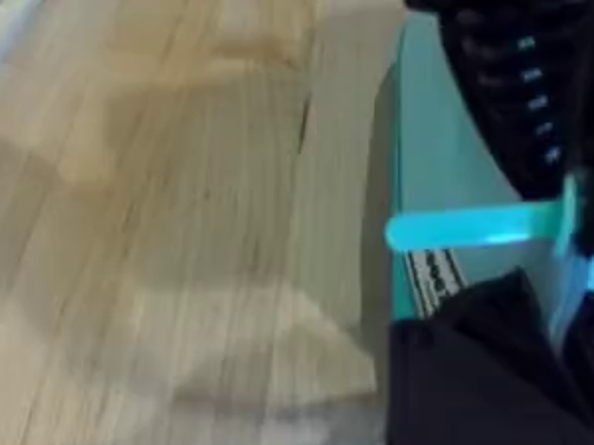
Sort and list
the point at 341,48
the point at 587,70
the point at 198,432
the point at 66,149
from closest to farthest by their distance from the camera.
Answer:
the point at 587,70
the point at 198,432
the point at 66,149
the point at 341,48

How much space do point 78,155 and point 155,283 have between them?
0.211 ft

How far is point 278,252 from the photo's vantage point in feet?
0.902

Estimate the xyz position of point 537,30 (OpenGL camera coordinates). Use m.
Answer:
(0.052, 0.042, -0.152)

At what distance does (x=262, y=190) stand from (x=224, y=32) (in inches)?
3.46

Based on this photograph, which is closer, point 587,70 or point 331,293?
point 587,70

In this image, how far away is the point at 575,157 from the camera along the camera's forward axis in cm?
14.8

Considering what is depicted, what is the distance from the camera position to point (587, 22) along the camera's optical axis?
13.9 centimetres

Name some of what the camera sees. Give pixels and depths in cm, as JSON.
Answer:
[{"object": "fabric", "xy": [422, 273], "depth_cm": 21.3}]

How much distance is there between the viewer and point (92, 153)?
0.952 feet

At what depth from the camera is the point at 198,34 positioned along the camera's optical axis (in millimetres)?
331

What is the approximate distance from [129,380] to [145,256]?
0.047m

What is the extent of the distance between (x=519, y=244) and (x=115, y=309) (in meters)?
0.143

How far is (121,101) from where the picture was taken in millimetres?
306

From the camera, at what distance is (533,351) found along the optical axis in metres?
0.145

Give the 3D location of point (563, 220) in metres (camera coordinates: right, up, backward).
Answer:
(0.064, 0.000, -0.166)

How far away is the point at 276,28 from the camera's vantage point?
339 millimetres

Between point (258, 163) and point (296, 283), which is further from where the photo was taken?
point (258, 163)
